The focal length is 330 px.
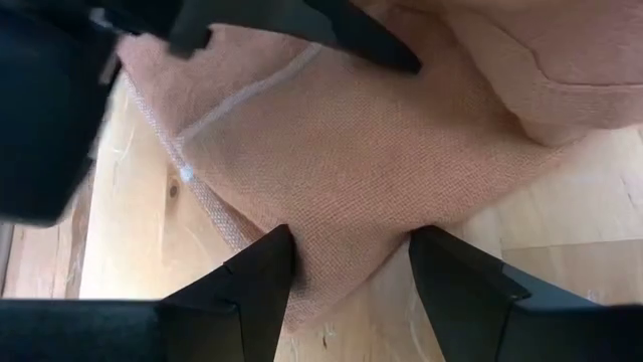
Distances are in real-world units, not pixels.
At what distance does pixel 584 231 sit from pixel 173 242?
0.141 meters

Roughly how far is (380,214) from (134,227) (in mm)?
109

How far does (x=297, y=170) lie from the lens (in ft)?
0.353

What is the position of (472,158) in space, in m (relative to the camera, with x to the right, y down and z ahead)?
(0.044, -0.008, 0.096)

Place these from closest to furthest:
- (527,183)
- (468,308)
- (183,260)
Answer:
1. (468,308)
2. (527,183)
3. (183,260)

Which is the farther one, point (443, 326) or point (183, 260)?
point (183, 260)

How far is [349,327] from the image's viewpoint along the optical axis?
0.102 metres

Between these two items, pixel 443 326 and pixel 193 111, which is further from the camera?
pixel 193 111

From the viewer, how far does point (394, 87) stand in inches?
4.24

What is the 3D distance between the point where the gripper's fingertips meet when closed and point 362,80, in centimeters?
5.5

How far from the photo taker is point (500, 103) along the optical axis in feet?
0.320

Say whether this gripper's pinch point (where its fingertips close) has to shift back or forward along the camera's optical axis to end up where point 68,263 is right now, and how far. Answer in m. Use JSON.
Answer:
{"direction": "forward", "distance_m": 0.038}

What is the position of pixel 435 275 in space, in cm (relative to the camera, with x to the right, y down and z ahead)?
(3.0, 2.5, 8.8)

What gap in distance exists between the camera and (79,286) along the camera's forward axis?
0.142 meters

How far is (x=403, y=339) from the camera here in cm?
9.6

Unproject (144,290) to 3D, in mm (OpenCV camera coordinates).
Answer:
(-73, 43, 131)

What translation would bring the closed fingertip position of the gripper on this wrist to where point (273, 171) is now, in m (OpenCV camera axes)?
(-0.027, -0.023, 0.001)

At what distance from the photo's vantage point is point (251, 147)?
0.116 metres

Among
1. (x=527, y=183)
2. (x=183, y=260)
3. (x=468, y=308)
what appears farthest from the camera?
(x=183, y=260)

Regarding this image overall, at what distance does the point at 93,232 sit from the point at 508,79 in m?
0.174

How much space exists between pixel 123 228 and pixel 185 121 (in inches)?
2.27

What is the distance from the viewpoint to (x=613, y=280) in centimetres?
8.4

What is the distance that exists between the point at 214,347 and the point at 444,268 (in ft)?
0.193

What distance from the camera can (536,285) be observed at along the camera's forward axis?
6.4 cm

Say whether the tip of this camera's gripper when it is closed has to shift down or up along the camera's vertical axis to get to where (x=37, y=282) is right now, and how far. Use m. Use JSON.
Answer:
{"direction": "down", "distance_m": 0.027}

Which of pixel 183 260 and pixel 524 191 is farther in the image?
pixel 183 260

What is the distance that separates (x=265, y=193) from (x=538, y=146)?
0.084 metres
